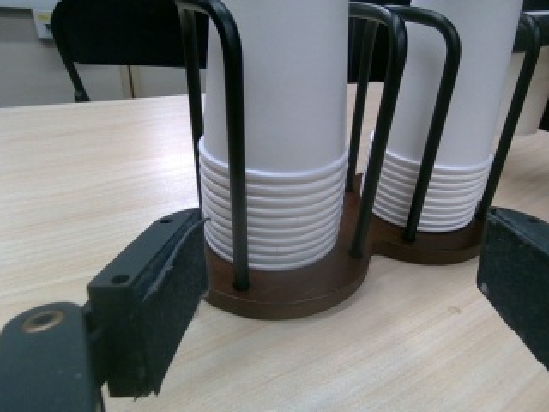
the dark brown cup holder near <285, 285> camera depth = 18 cm
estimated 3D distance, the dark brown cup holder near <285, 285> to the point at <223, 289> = 3 cm
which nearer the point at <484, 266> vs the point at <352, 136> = The point at <484, 266>
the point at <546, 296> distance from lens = 7 cm
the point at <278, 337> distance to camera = 17 cm
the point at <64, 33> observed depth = 88 cm
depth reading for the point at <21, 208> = 25 cm
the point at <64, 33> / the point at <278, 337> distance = 97 cm
